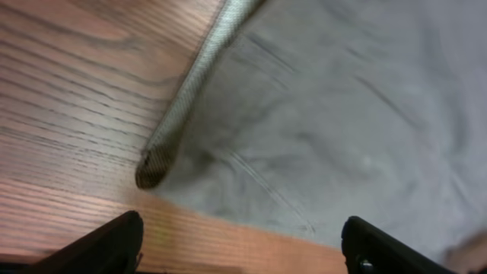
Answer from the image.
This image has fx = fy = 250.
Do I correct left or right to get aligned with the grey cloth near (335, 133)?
I'd say right.

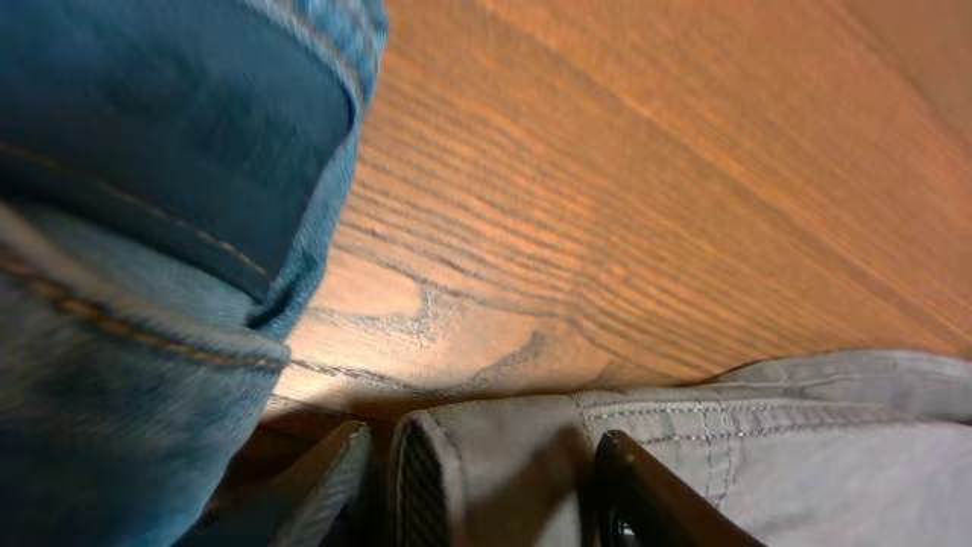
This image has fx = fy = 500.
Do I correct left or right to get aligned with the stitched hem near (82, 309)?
I'd say left.

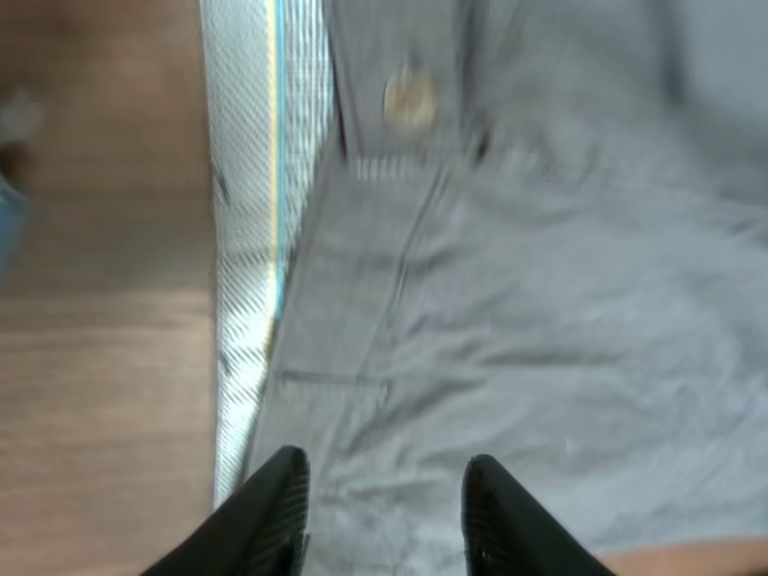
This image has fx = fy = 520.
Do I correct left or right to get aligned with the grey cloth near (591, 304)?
I'd say right.

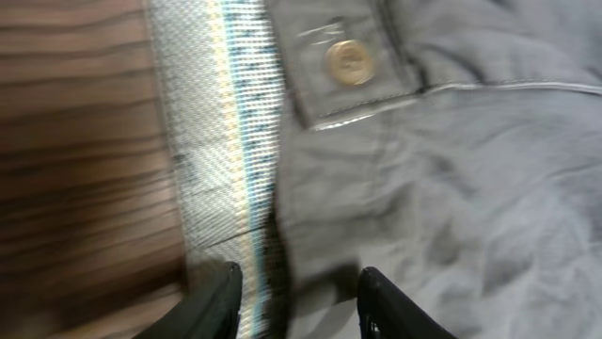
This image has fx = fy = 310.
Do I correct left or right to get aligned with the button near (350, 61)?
I'd say right.

